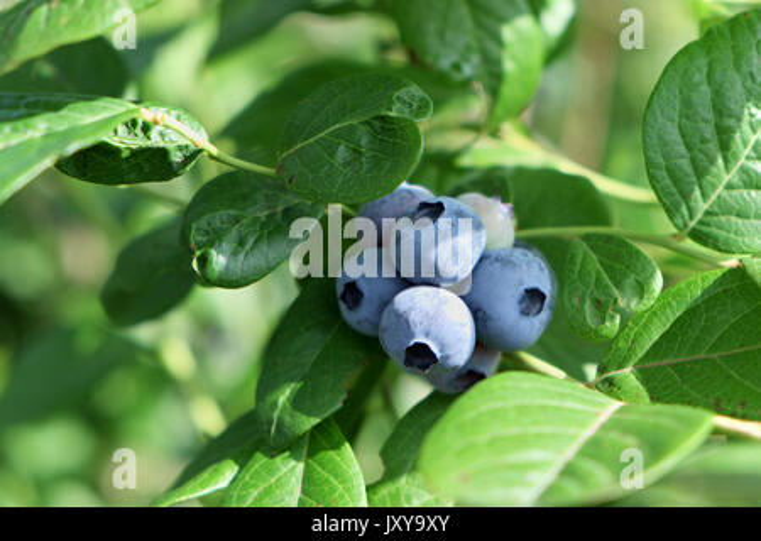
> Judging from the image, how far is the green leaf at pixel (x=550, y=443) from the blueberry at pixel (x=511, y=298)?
Close to 3.3 cm.
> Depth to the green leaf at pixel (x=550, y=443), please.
Roughly 18.2 cm from the viewpoint.
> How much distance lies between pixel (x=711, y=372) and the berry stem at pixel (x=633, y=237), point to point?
Just about 2.8 cm.
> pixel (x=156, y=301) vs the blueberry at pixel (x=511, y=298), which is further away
I'd go with pixel (x=156, y=301).
